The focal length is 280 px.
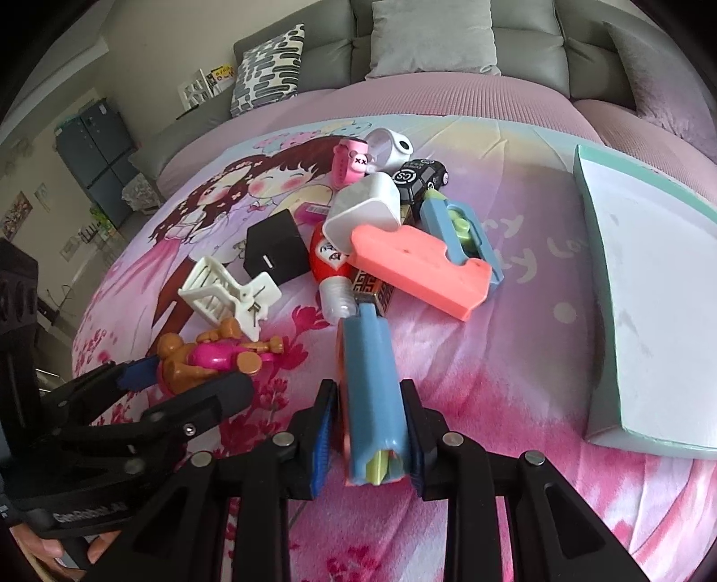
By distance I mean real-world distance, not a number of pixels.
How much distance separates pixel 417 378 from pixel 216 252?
0.216 metres

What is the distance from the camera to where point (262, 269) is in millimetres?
171

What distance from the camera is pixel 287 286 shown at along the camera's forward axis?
18.1 centimetres

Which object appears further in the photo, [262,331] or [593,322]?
[262,331]

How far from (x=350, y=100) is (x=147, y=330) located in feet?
1.951

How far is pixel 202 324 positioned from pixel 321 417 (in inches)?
5.65

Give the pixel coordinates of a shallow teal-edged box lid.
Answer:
(649,286)

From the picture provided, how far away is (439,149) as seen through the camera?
0.757 feet

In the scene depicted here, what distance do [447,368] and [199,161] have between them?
3.353 ft

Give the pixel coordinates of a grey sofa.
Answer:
[527,52]

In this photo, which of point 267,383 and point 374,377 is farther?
point 267,383

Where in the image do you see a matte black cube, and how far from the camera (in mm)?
(273,249), 164 mm

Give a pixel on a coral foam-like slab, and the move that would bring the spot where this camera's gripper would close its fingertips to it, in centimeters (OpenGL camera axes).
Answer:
[416, 268], offset (2.3, 5.8, 0.6)

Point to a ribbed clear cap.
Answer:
(338, 300)

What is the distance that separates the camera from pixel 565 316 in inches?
4.62

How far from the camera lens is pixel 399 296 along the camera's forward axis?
0.152 metres

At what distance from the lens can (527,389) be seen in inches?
4.12

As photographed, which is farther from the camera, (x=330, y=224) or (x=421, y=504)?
(x=330, y=224)

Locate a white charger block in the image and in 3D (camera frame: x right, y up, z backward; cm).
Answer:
(365, 210), at (0.1, 5.6, -13.9)

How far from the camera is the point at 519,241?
151mm

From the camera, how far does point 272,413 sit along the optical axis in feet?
0.429

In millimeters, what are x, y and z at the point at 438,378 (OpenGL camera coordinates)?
(34, -28, -120)

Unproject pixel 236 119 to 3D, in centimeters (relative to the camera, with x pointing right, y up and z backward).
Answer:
(-52.5, 81.2, -83.4)
